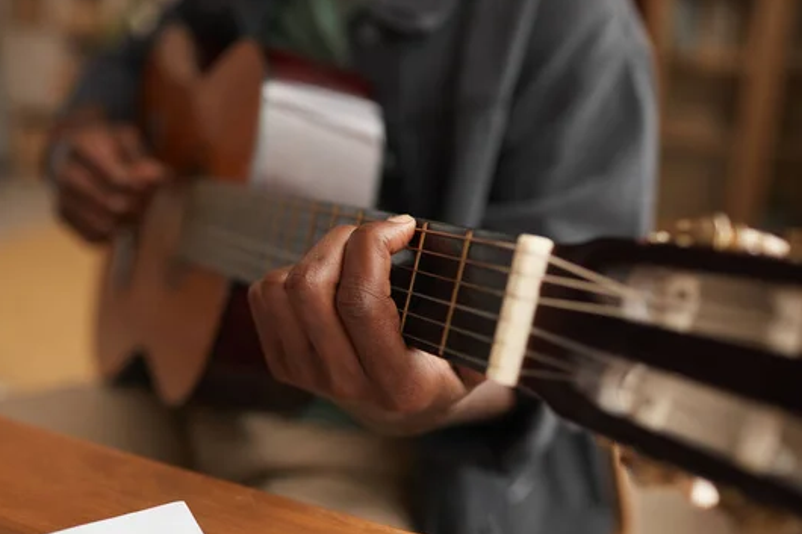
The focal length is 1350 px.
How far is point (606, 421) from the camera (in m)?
0.648
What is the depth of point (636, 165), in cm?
102.1
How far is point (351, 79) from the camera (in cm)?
112.3
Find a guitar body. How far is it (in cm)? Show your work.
Pixel: (147, 251)
Endpoints: (159, 394), (186, 31)
Span in pixels = √((186 - 159)² + (394 - 31)²) = 364 px
Actual span ≈ 32.5 cm
Distance from the camera = focal length · actual span / span in pixels = 1350 · 32.5 / 364 = 120.5 cm
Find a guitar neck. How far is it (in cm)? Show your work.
Pixel: (419, 276)
Endpoints: (189, 209), (531, 312)
Span in pixels = √((531 - 189)² + (312 - 209)²) = 357 px
Actual span ≈ 19.1 cm
Distance from the camera = focal length · actual span / span in pixels = 1350 · 19.1 / 357 = 72.2 cm
